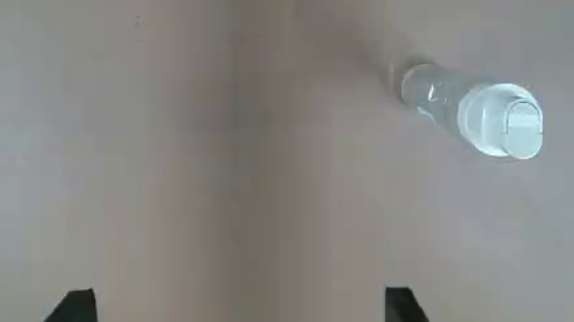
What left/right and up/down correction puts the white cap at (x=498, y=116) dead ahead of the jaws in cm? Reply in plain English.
Just 18.0 cm right and 2.7 cm up.
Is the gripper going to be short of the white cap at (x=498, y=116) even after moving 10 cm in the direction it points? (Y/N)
Y
